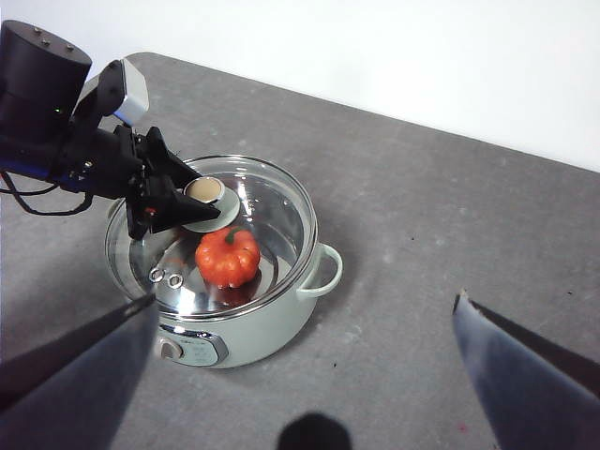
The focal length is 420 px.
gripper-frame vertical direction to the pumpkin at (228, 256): down
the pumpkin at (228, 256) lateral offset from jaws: 95 mm left
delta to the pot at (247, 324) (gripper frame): 62 mm left; 186 mm down; 258 mm forward
